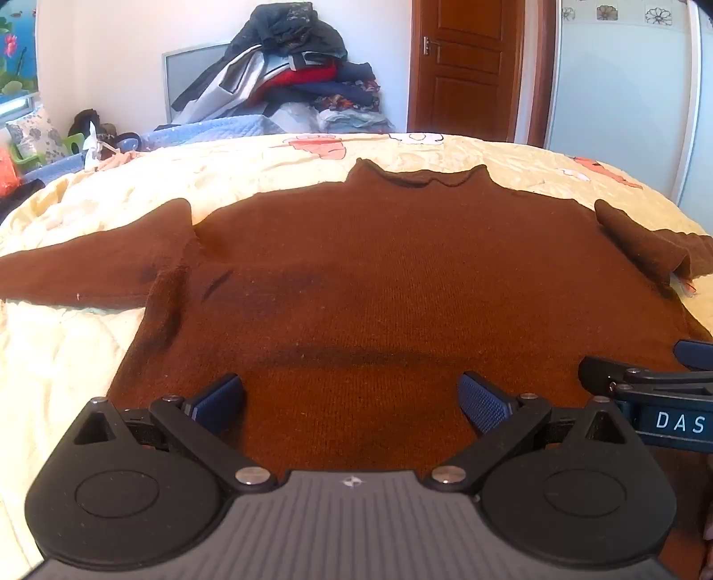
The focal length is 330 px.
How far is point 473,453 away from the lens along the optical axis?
0.218ft

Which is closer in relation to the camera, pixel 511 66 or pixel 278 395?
pixel 278 395

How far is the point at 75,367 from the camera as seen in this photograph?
145 millimetres

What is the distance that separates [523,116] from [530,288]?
2642 millimetres

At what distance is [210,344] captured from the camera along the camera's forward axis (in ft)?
0.539

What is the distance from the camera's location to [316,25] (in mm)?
1534

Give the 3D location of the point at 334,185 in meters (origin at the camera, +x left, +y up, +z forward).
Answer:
(0.019, 0.117, 0.337)

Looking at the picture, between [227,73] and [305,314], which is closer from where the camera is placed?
[305,314]

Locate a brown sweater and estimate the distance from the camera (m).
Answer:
[379,277], 0.210 m

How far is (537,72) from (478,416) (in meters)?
1.640

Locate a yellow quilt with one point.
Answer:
[58, 357]

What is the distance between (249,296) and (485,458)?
6.24 inches

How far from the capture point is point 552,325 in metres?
0.176

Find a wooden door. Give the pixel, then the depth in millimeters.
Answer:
(468, 67), 1969 millimeters

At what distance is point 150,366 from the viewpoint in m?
0.150

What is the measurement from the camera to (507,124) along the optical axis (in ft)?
7.373

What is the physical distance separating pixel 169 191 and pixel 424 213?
30.3 centimetres

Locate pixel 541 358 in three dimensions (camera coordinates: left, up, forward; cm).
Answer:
(-10.0, -3.2, 15.6)

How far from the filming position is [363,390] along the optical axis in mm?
144

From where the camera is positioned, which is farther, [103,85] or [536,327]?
[103,85]
